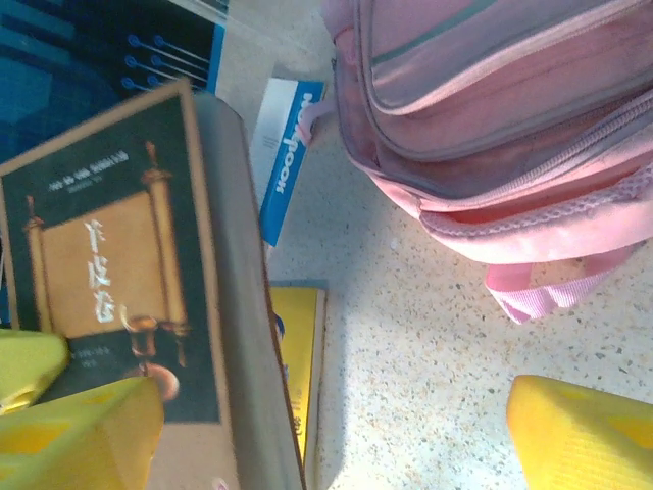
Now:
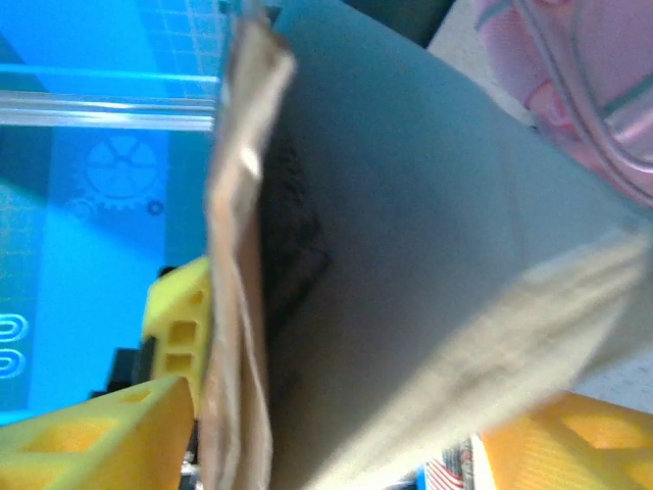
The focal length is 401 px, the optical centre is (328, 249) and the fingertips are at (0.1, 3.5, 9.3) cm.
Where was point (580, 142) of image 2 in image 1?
[356, 82]
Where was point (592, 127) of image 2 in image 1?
[365, 71]
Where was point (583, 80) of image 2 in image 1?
[369, 32]
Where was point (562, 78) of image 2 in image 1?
[360, 26]
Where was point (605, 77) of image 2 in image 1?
[381, 37]
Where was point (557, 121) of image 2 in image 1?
[349, 62]
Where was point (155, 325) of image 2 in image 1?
out of view
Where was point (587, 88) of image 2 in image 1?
[369, 40]
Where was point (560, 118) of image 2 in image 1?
[351, 60]
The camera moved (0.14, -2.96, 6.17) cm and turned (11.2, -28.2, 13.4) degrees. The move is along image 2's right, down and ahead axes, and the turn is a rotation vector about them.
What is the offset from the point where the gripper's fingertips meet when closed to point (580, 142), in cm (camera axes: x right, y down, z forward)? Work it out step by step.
Match in image 1: (356, 82)
Lens distortion: small
Corrected for the turn = (356, 82) rotated by (-11.2, 28.2, -13.4) degrees = (532, 125)
Disparity in x = 532 - 580 = -48 px
Pixels from centre = 532 - 328 = 204 px
Depth = (focal length · move right - pixels from centre · move ahead) / disparity = (401 · 0.14 - 204 · 6.17) / (-48) = (56.14 - 1258.68) / (-48) = -1202.54 / (-48) = 25.1 cm
Right of the camera ≈ 16.0 cm
Down from the camera ≈ -6.7 cm
Offset = (right, down, depth) - fingertips = (16.0, -6.7, 25.1) - (0.1, 3.5, 9.3) = (15.9, -10.2, 15.8) cm
Between the fingers? no
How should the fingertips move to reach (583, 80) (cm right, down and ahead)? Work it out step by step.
Match in image 1: (369, 32)
Lens distortion: small
Corrected for the turn = (369, 32) rotated by (-11.2, 28.2, -13.4) degrees = (531, 73)
Disparity in x = 531 - 583 = -52 px
Pixels from centre = 531 - 328 = 203 px
Depth = (focal length · move right - pixels from centre · move ahead) / disparity = (401 · 0.14 - 203 · 6.17) / (-52) = (56.14 - 1252.51) / (-52) = -1196.37 / (-52) = 23.0 cm
Right of the camera ≈ 14.9 cm
Down from the camera ≈ -9.8 cm
Offset = (right, down, depth) - fingertips = (14.9, -9.8, 23.0) - (0.1, 3.5, 9.3) = (14.8, -13.3, 13.7) cm
Between the fingers? no
